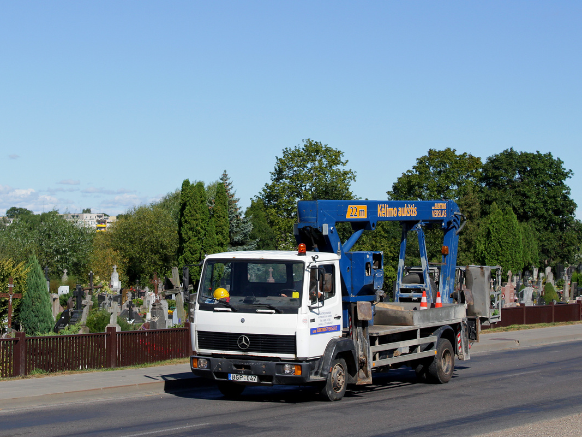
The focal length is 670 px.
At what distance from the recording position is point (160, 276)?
6401 centimetres

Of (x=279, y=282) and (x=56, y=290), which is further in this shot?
(x=56, y=290)

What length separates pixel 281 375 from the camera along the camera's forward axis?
34.2 ft

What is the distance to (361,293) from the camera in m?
12.0

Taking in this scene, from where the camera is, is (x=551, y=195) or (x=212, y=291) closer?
(x=212, y=291)

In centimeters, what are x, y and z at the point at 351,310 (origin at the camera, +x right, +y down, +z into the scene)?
(105, 160, 1165)

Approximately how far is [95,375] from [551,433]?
30.3 ft

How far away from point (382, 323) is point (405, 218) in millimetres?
2522

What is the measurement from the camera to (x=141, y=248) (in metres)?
64.5

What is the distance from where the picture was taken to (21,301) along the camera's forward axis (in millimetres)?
21529

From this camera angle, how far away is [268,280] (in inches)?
434

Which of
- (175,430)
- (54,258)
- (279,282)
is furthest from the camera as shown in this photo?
(54,258)

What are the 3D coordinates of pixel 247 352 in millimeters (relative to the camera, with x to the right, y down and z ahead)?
(-696, 2139, 10709)

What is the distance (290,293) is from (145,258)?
182 ft

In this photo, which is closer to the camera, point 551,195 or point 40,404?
point 40,404

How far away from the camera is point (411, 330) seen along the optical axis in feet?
41.9

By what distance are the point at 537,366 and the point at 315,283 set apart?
355 inches

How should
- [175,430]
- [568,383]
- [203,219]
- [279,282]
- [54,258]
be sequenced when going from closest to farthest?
[175,430] → [279,282] → [568,383] → [203,219] → [54,258]

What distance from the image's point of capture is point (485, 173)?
67.1 metres

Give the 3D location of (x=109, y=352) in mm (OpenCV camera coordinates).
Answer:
(-4004, 2950, 14885)

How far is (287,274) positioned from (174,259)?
5426cm

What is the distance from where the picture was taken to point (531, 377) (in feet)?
48.7

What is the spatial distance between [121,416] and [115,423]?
54 cm
